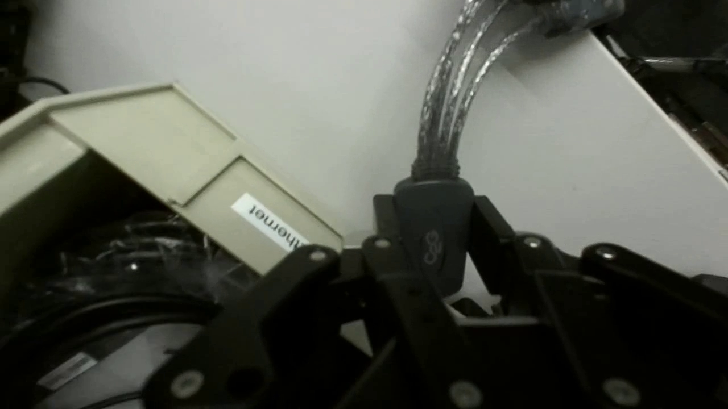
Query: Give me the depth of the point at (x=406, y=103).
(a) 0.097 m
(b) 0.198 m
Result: (b)
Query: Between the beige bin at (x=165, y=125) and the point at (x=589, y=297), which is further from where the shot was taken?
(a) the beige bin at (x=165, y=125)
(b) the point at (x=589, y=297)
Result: (a)
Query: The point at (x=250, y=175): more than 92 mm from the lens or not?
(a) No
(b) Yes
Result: (b)
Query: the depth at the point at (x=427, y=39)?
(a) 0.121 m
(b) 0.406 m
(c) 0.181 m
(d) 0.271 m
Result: (c)
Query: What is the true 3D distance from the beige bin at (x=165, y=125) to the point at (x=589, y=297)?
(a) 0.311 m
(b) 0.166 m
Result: (b)
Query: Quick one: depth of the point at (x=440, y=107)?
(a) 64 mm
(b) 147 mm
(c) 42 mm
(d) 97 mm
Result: (b)
